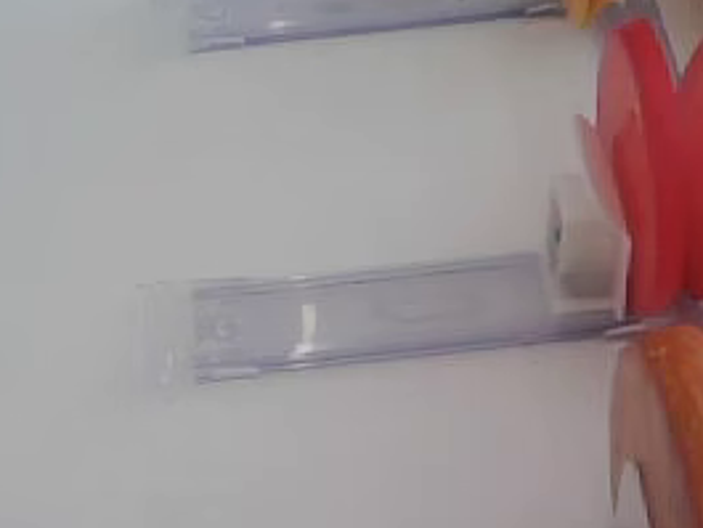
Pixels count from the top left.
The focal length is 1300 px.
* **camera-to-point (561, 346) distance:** 38.7 cm
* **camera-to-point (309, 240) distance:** 42.1 cm
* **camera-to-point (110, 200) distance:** 44.0 cm
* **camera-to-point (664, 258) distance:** 34.2 cm
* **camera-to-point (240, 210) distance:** 43.2 cm
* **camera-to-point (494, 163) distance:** 43.8 cm
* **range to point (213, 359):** 39.2 cm
